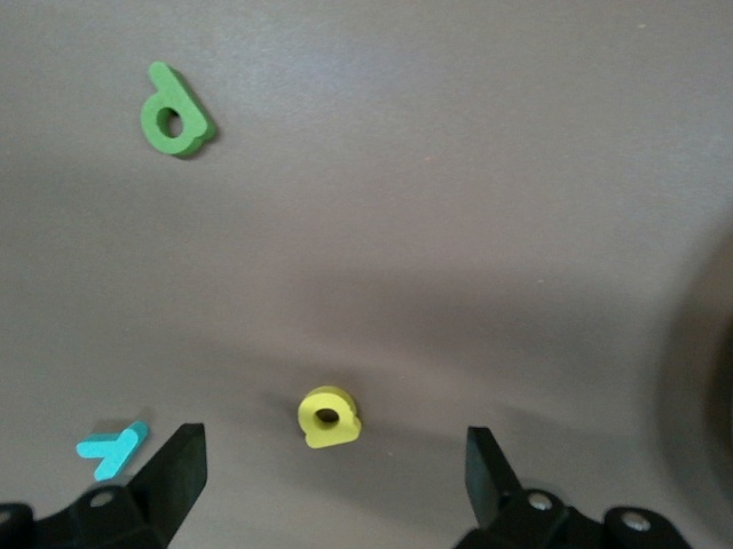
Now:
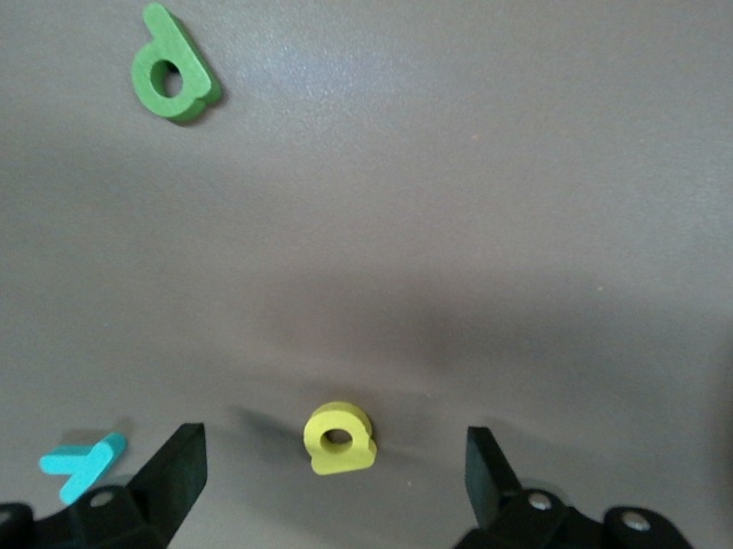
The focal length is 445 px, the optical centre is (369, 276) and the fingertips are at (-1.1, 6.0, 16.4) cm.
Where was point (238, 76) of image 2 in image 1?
[229, 116]
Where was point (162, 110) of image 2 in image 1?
[167, 148]
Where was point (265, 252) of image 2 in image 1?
[258, 262]
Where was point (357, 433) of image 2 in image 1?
[343, 412]
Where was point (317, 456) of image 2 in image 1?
[310, 432]
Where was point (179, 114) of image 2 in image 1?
[181, 151]
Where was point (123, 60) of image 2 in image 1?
[133, 107]
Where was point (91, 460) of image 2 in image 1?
[119, 444]
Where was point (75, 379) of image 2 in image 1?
[102, 376]
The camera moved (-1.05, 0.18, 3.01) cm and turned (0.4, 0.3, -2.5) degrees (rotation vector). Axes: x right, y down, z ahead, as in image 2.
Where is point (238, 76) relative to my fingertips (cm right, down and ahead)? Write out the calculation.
In image 1: (229, 116)
Lens distortion: small
Corrected for the turn = (229, 116) rotated by (-0.4, -0.3, 2.5) degrees = (234, 113)
Parallax in y = 113 - 76 = 37 px
Pixels from centre = 113 - 276 = -163 px
Depth = (focal length × move down - pixels from centre × move ahead) / parallax = (445 × 0.18 - (-163) × 3.01) / 37 = (80.1 - (-490.63)) / 37 = 570.73 / 37 = 15.4 cm
Right of the camera = (x - centre x) × depth / focal length = (238 - 369) × 15.4 / 445 = -4.5 cm
Down from the camera = (y - centre y) × depth / focal length = (76 - 276) × 15.4 / 445 = -6.9 cm
From the fingertips = (right, down, depth) - fingertips = (-4.5, -6.9, 15.4) - (-1.1, 6.0, 16.4) = (-3.4, -12.9, -1.0) cm
If I closed now, would that point be between the fingertips? no
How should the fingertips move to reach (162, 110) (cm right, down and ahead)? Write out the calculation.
In image 1: (167, 148)
Lens distortion: small
Corrected for the turn = (167, 148) rotated by (-0.4, -0.3, 2.5) degrees = (170, 142)
Parallax in y = 142 - 110 = 32 px
Pixels from centre = 142 - 276 = -134 px
Depth = (focal length × move down - pixels from centre × move ahead) / parallax = (445 × 0.18 - (-134) × 3.01) / 32 = (80.1 - (-403.34)) / 32 = 483.44 / 32 = 15.1 cm
Right of the camera = (x - centre x) × depth / focal length = (162 - 369) × 15.1 / 445 = -7.0 cm
Down from the camera = (y - centre y) × depth / focal length = (110 - 276) × 15.1 / 445 = -5.6 cm
From the fingertips = (right, down, depth) - fingertips = (-7.0, -5.6, 15.1) - (-1.1, 6.0, 16.4) = (-5.9, -11.6, -1.3) cm
If I closed now, would that point be between the fingertips? no
